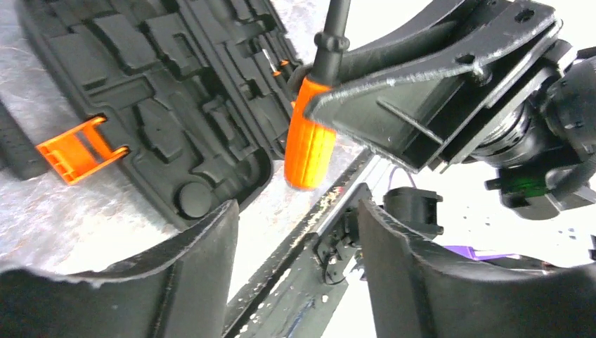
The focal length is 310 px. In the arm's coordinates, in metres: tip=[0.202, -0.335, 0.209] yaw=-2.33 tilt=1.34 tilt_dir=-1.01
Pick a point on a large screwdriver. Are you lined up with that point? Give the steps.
Large screwdriver: pixel (311, 139)
Where the gripper would land if lowered straight down: (140, 242)
Error right in the picture ≈ -0.004 m
Error up in the picture ≈ 0.032 m
Picture right, in the arm's axes = (cos(yaw), sin(yaw)) = (cos(-2.33), sin(-2.33)) = (-0.688, -0.725)
Picture up, in the arm's axes = (-sin(yaw), cos(yaw)) = (0.725, -0.688)
Move = error right × picture right + error up × picture up = -0.004 × (-0.688, -0.725) + 0.032 × (0.725, -0.688) = (0.026, -0.019) m
New position = tip + move = (0.202, -0.335) + (0.026, -0.019) = (0.228, -0.354) m
Length of the move = √(0.026² + (-0.019)²) = 0.032 m
Lined up (within 0.02 m)? 0.032 ≥ 0.02, so no
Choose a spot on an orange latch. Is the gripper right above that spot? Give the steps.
Orange latch: pixel (75, 161)
Where the gripper would land if lowered straight down: (140, 242)
Error right in the picture ≈ -0.064 m
Error up in the picture ≈ 0.056 m
Picture right, in the arm's axes = (cos(yaw), sin(yaw)) = (cos(-2.33), sin(-2.33)) = (-0.688, -0.725)
Picture up, in the arm's axes = (-sin(yaw), cos(yaw)) = (0.725, -0.688)
Move = error right × picture right + error up × picture up = -0.064 × (-0.688, -0.725) + 0.056 × (0.725, -0.688) = (0.085, 0.008) m
New position = tip + move = (0.202, -0.335) + (0.085, 0.008) = (0.287, -0.327) m
Length of the move = √(0.085² + 0.008²) = 0.085 m
Lined up (within 0.02 m)? 0.085 ≥ 0.02, so no
